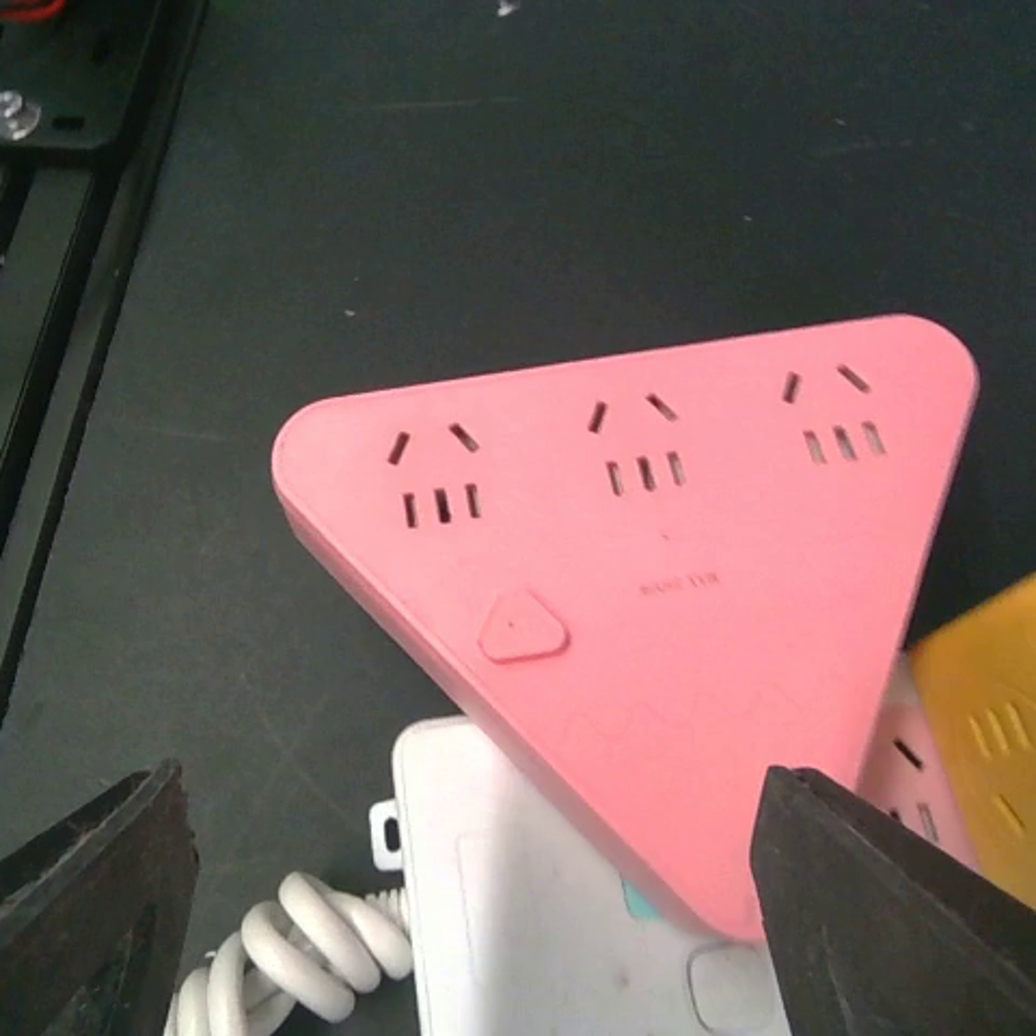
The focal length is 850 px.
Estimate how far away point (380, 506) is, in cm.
16.9
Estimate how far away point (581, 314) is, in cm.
25.6
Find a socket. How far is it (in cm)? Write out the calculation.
Pixel: (665, 603)
Endpoints: (614, 356), (699, 922)
Size in the image = sqrt((699 - 614)**2 + (922 - 356)**2) = 572 px
Real size ~ 11.0 cm
Distance = focal length * real size / size in the image = 850 * 11.0 / 572 = 16.3 cm
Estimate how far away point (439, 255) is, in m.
0.27
